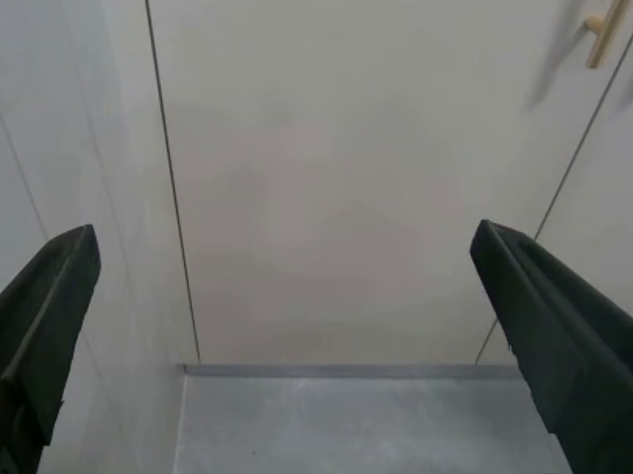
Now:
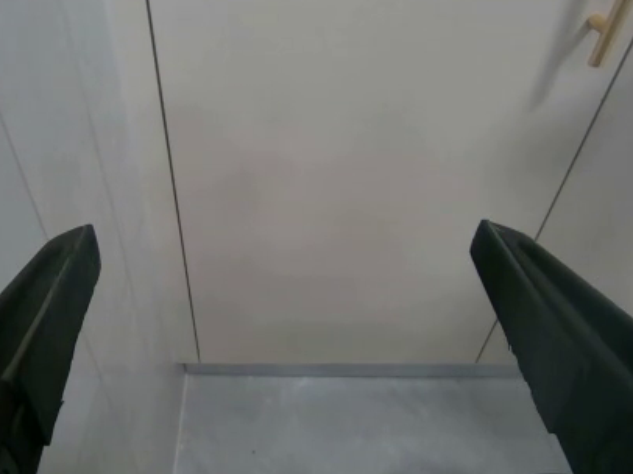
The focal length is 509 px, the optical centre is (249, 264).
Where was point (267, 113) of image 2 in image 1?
[266, 114]
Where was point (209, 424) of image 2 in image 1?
[209, 425]
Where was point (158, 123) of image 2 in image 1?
[157, 125]
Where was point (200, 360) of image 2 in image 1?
[200, 361]
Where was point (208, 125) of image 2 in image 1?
[207, 126]
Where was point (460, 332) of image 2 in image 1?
[459, 333]
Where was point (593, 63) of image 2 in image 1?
[590, 64]
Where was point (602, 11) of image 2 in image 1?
[599, 13]
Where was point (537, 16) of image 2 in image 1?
[534, 17]
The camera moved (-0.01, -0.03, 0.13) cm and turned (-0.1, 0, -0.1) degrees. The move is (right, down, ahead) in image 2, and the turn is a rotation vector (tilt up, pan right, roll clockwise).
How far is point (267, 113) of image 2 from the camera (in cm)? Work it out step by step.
Same point in image 1: (266, 114)
Lens distortion: small
Without the rotation = (266, 114) rotated by (0.1, 0, 0.1) degrees = (266, 113)
Parallax in x = 266 − 267 = -1 px, too small to triangulate
Estimated depth ≈ 45.5 cm
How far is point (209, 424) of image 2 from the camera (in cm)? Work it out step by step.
Same point in image 1: (209, 425)
Lens distortion: small
Without the rotation = (209, 425) rotated by (0.1, 0, 0.1) degrees = (209, 424)
Parallax in x = 209 − 209 = 0 px, too small to triangulate
Estimated depth ≈ 76.9 cm
